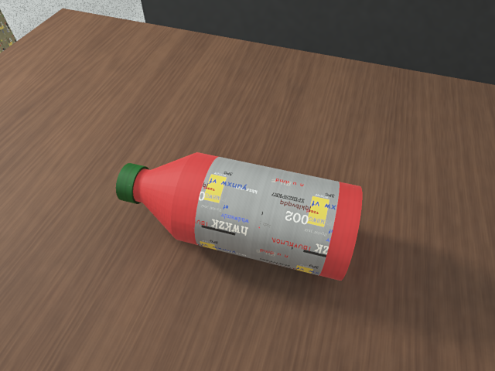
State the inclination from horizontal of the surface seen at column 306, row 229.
41°
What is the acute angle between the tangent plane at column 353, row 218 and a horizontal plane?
19°
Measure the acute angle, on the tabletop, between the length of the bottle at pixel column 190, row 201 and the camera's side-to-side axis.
15°
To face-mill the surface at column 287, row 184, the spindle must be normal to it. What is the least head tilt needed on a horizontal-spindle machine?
83°
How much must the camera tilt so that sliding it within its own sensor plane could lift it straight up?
51°
